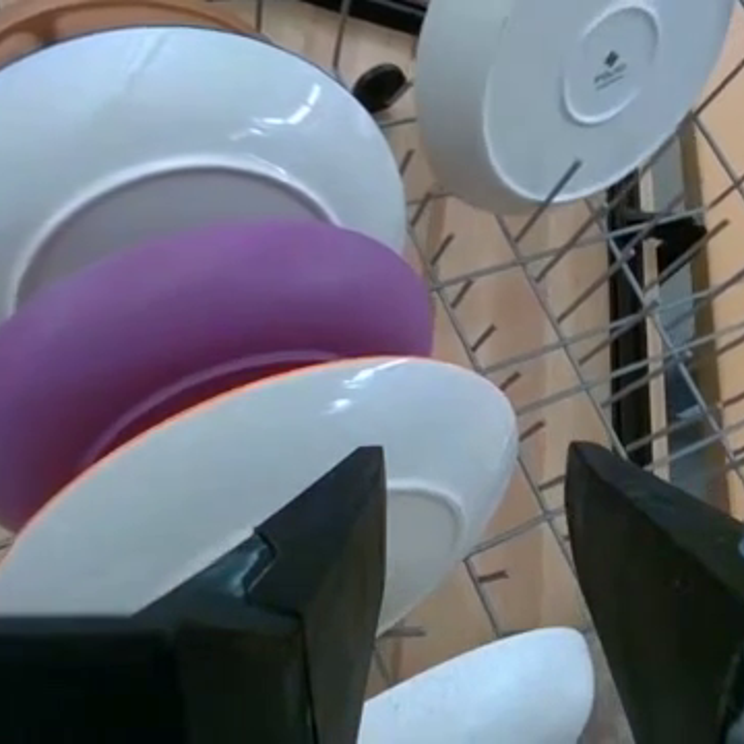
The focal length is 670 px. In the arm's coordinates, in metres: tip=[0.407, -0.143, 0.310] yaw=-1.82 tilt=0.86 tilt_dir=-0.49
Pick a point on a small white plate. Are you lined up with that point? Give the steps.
Small white plate: at (174, 497)
Where the gripper would land if it went straight down: (279, 642)
Offset right in the picture ≈ -0.053 m
Offset up in the picture ≈ 0.018 m
Picture right, in the arm's axes = (cos(yaw), sin(yaw)) = (cos(-1.82), sin(-1.82)) = (-0.247, -0.969)
Picture up, in the arm's axes = (-sin(yaw), cos(yaw)) = (0.969, -0.247)
Move = offset right × picture right + offset up × picture up = -0.053 × (-0.247, -0.969) + 0.018 × (0.969, -0.247) = (0.031, 0.047) m
Goal = tip + move = (0.407, -0.143) + (0.031, 0.047) = (0.438, -0.096) m
Length of the move = √(0.031² + 0.047²) = 0.056 m
Lined up (within 0.02 m)? 0.056 ≥ 0.02, so no
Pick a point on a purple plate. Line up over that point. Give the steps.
Purple plate: at (242, 300)
Where the gripper would land if it went straight down: (279, 642)
Offset right in the picture ≈ -0.042 m
Offset up in the picture ≈ 0.082 m
Picture right, in the arm's axes = (cos(yaw), sin(yaw)) = (cos(-1.82), sin(-1.82)) = (-0.247, -0.969)
Picture up, in the arm's axes = (-sin(yaw), cos(yaw)) = (0.969, -0.247)
Move = offset right × picture right + offset up × picture up = -0.042 × (-0.247, -0.969) + 0.082 × (0.969, -0.247) = (0.090, 0.020) m
Goal = tip + move = (0.407, -0.143) + (0.090, 0.020) = (0.497, -0.123) m
Length of the move = √(0.090² + 0.020²) = 0.092 m
Already lined up (within 0.02 m)? 0.092 ≥ 0.02, so no
